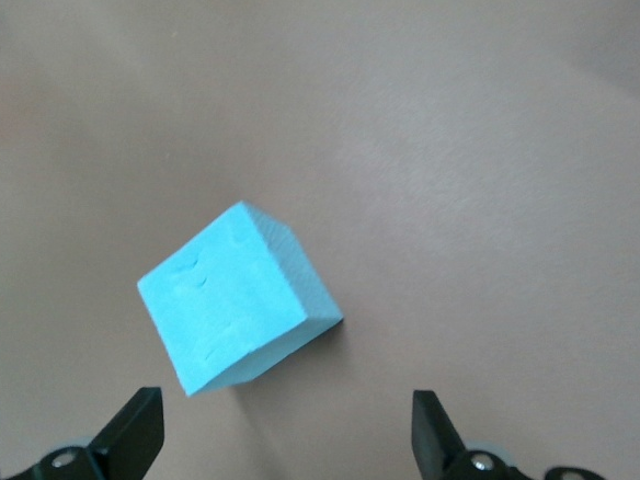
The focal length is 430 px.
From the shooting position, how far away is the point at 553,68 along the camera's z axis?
0.712 ft

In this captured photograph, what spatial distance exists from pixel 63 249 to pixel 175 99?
130mm

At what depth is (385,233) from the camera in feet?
0.748

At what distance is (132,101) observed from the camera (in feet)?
0.974

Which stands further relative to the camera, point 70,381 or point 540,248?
point 70,381

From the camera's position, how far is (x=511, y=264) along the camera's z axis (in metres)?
0.207

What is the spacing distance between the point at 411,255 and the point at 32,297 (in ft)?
0.853

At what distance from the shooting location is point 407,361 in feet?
0.697

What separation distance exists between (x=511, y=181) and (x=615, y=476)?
0.138 metres

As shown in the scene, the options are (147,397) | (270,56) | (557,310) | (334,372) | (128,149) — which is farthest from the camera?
(128,149)

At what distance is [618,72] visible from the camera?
20.8 cm

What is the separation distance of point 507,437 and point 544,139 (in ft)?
0.476

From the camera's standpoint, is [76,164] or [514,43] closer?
[514,43]

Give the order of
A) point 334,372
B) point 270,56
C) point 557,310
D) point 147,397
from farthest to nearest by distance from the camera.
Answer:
point 270,56
point 334,372
point 557,310
point 147,397

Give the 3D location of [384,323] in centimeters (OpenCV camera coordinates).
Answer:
(3.3, 4.4, 22.0)

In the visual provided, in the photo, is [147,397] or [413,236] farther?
[413,236]

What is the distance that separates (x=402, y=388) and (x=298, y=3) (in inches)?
9.40

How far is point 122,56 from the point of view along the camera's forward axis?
0.307 metres

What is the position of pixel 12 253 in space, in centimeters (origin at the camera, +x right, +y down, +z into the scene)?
(-22.4, 1.0, 30.5)

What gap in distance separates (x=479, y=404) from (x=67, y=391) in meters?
0.250

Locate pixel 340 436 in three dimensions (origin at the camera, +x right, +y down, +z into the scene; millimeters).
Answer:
(10, 101, 215)

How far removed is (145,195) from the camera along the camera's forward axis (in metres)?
0.279

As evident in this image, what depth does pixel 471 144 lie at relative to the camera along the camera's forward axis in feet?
0.731
